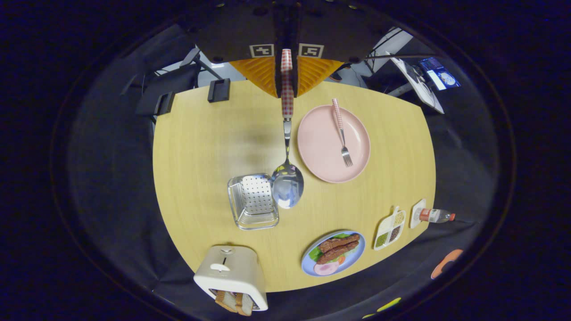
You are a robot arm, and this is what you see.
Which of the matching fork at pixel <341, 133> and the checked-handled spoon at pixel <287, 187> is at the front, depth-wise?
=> The checked-handled spoon
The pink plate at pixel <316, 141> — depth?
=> 0.325 metres
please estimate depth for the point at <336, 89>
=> 0.360 metres
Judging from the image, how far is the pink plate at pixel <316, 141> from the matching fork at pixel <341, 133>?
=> 0.070 metres
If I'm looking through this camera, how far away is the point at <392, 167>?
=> 0.363 metres
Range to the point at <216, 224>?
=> 0.284 metres
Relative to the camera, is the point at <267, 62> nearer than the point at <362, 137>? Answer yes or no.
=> Yes
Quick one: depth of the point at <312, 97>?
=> 0.343 metres
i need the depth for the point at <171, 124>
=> 0.288 metres
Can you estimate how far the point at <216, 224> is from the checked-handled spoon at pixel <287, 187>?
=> 0.246 metres
